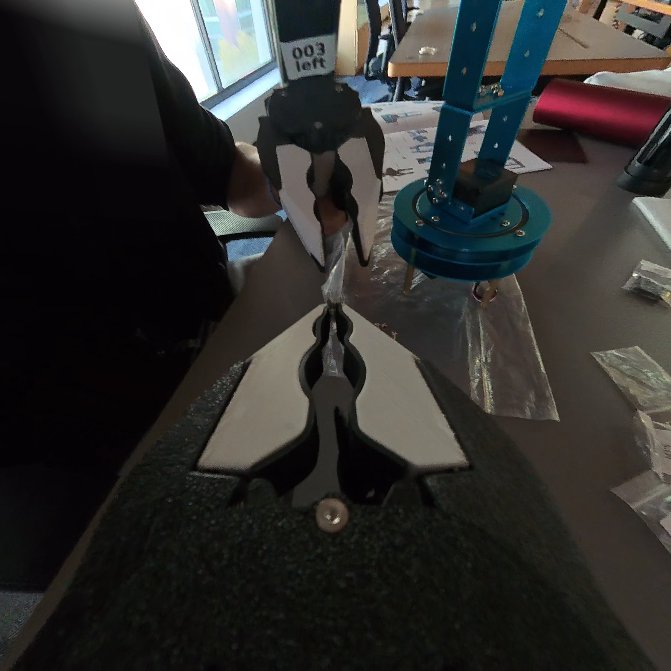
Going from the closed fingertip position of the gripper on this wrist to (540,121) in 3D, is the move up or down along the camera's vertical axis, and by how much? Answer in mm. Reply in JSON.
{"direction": "up", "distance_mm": 364}

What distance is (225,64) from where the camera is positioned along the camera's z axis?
2436 mm

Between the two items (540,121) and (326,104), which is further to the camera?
(540,121)

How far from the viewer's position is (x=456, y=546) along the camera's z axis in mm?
47

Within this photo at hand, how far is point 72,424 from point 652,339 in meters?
0.515

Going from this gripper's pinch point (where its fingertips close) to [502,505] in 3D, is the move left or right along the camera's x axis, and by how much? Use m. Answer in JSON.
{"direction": "right", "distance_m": 0.034}

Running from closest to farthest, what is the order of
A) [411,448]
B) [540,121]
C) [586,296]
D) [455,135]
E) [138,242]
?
[411,448], [455,135], [586,296], [138,242], [540,121]

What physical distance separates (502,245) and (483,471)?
0.185 meters

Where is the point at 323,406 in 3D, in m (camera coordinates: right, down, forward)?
(-0.009, 0.054, 0.213)

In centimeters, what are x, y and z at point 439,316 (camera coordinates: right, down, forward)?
(9.5, -1.7, 25.9)

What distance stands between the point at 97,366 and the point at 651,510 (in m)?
0.429

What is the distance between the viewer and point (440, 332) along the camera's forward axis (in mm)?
248

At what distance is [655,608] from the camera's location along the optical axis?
0.137 m

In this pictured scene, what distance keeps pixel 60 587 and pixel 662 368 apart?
0.421 metres

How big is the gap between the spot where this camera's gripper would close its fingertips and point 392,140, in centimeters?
49.6

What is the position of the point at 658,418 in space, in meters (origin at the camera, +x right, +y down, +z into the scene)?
(0.220, 0.057, 0.192)

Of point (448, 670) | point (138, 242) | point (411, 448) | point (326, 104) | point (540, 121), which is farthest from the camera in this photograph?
point (540, 121)

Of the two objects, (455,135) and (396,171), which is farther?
(396,171)

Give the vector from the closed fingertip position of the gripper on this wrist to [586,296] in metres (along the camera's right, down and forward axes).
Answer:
(0.235, -0.021, 0.110)

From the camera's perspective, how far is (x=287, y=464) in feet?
0.224

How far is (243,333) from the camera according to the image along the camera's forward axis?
26.2cm

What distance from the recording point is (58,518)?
247 mm

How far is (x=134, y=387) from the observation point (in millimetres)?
315

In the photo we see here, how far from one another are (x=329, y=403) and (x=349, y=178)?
0.166m

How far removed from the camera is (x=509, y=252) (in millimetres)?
199

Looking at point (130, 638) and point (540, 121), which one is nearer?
point (130, 638)

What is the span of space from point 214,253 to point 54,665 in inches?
17.17
